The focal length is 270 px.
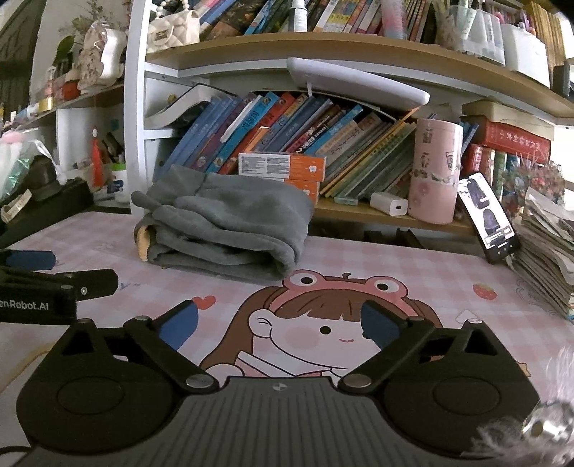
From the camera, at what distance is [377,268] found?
32.0cm

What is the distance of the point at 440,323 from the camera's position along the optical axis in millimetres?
213

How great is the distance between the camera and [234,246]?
0.268 metres

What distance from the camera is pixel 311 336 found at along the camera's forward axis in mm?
209

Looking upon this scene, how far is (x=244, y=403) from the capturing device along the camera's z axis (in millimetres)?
49

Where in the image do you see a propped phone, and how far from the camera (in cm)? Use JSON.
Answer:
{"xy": [488, 219], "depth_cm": 34.6}

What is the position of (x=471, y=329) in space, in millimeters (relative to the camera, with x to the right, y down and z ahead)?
(64, 30, 68)

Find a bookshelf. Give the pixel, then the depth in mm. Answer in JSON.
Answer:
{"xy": [323, 47], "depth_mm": 353}

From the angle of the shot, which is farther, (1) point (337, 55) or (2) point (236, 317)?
(1) point (337, 55)

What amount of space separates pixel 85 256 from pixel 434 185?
1.725ft

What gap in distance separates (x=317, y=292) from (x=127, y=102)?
1.566 ft

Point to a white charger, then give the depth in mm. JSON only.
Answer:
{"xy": [389, 208], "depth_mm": 390}

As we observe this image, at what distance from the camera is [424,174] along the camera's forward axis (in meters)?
0.356

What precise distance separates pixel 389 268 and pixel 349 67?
0.370 m

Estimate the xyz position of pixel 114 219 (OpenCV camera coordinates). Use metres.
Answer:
(-0.328, -0.039, 0.465)

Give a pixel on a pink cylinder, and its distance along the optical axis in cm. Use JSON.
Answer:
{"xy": [435, 172], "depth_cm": 34.2}

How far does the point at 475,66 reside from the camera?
26.9 cm

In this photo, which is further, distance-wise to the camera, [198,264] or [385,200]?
[385,200]

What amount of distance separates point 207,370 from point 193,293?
0.104 metres

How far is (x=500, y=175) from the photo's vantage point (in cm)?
41.4

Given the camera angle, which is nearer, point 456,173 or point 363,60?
point 456,173
